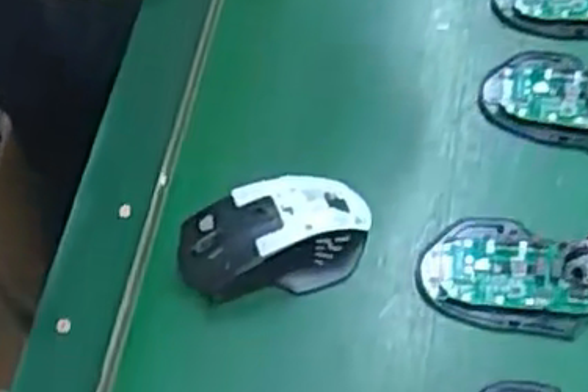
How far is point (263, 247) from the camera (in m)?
0.566
